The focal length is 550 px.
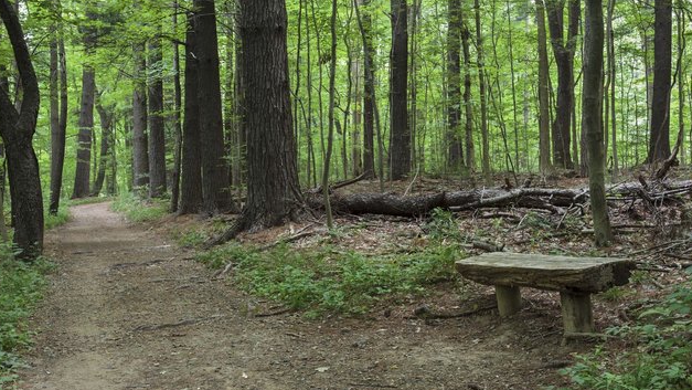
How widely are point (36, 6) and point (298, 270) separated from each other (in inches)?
288

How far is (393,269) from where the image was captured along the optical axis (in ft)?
20.6

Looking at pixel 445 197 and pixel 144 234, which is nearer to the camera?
pixel 445 197

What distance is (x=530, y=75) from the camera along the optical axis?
58.0 ft

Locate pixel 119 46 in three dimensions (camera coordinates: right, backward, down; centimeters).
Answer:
(-565, -1352, -369)

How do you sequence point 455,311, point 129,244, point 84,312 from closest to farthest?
point 455,311
point 84,312
point 129,244

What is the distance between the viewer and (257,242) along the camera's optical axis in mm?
8751

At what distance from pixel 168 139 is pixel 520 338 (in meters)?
24.9

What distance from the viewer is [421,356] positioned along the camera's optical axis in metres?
4.49

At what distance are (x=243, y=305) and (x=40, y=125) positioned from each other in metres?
15.1

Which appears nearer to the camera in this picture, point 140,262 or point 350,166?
point 140,262

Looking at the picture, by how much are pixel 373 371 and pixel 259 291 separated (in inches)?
107

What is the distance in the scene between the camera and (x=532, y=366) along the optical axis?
4034 millimetres

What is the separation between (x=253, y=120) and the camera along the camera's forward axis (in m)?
9.37

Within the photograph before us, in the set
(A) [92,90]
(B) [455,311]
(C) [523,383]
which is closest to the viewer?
(C) [523,383]

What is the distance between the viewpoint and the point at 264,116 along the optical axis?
932cm

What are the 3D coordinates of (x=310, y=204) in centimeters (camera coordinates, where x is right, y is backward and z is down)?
(-64, -987, 18)

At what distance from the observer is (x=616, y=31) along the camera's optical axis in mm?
13473

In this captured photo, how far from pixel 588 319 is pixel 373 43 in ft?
48.7

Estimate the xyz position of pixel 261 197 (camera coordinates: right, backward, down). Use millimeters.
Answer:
(-1473, -9413, 39)

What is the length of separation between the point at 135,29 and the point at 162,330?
364 inches

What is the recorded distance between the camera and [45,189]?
33.9 m

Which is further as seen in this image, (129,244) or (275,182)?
(129,244)
